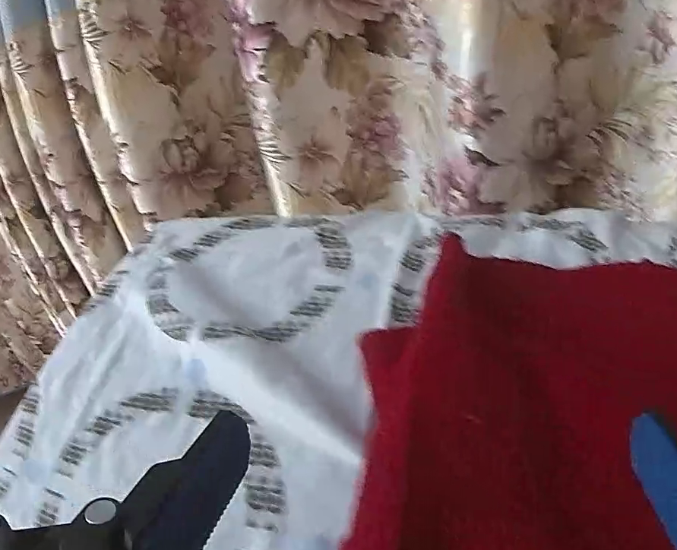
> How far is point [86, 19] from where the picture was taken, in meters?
That's 0.421 m.
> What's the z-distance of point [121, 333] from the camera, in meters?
Point [121, 333] sits about 0.334 m away.
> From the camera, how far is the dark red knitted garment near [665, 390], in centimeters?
Maybe 18.0 cm.
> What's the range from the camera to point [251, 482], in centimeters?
Somewhere near 22.0 cm.
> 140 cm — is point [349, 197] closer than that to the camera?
yes
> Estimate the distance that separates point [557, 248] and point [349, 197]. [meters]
Roughly 0.330 m in a straight line.
